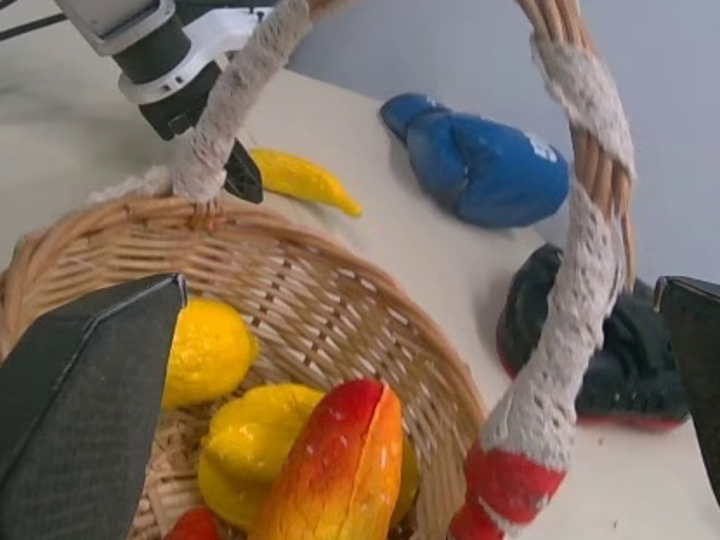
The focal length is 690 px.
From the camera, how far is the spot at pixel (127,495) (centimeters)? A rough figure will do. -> Around 8 cm.
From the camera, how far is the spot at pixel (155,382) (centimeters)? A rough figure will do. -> Around 9 cm.
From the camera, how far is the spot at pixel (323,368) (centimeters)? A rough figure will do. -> Around 35 cm.
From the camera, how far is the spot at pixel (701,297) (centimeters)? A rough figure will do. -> Around 9 cm.
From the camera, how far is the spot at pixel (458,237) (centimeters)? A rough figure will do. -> Around 72 cm.
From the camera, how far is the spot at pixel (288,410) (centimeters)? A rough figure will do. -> Around 30 cm.
